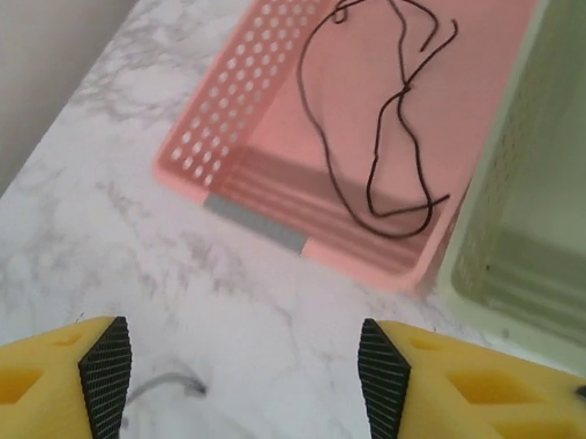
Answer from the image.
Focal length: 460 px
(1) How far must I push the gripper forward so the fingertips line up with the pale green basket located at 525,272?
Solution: Still 15.1cm.
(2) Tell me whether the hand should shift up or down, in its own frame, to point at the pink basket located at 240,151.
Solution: It's down.
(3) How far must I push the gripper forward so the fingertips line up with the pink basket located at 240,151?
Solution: Still 31.0cm.
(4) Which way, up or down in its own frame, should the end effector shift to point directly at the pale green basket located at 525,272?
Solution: You'd move down.
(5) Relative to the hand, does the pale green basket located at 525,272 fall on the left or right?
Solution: That's right.
